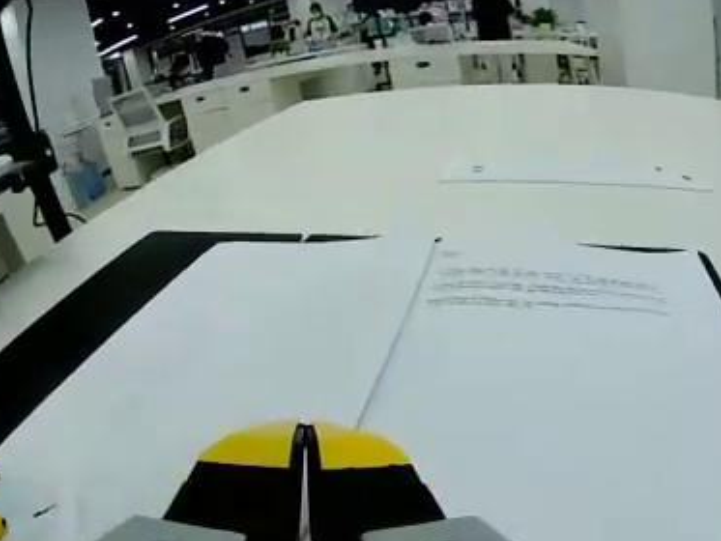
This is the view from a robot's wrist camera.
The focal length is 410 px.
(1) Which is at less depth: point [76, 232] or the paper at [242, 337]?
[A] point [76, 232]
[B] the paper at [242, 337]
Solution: [B]
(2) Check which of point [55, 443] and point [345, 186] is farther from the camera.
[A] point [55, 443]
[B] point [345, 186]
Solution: [B]
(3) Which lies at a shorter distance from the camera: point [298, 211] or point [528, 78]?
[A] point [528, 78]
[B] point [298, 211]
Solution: [B]
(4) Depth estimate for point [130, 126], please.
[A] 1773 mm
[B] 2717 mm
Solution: [B]
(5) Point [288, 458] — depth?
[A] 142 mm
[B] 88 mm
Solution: [B]
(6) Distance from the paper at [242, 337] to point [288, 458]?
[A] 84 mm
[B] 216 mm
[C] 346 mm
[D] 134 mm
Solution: [D]
